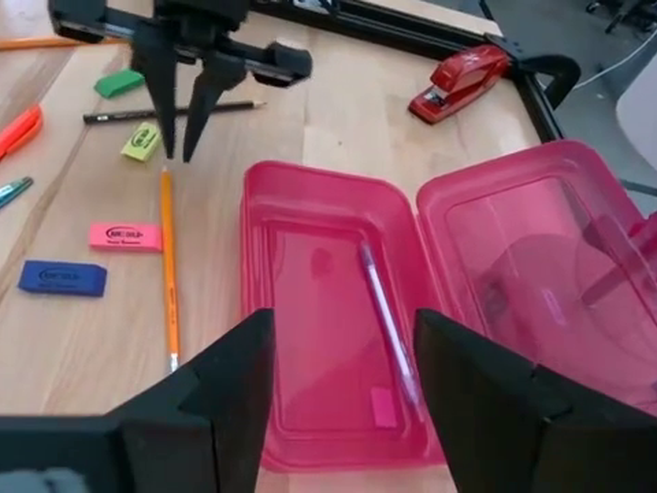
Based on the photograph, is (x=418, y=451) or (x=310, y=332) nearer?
(x=418, y=451)

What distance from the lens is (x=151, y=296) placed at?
292 millimetres

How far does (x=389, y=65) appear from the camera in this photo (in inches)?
22.59

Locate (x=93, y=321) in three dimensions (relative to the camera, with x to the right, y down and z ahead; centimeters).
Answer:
(-14.9, 4.7, 27.1)

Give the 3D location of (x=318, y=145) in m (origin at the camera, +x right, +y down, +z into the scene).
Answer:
(-0.011, -0.099, 0.437)

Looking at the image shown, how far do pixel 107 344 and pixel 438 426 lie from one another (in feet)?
0.774

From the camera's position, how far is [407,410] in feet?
0.967

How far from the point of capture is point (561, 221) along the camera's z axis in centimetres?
35.9

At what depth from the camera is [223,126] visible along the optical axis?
0.415 m

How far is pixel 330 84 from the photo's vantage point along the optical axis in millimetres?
510

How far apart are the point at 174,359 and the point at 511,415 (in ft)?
0.795

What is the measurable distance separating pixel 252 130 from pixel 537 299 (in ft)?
0.944

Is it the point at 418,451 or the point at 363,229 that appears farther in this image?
the point at 363,229

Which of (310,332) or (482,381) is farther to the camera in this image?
(310,332)

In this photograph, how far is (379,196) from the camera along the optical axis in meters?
0.381

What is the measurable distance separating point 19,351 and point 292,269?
18.4 centimetres

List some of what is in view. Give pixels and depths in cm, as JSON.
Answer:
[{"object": "yellow eraser", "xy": [141, 140], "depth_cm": 36.7}]

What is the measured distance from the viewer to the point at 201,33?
0.301 m
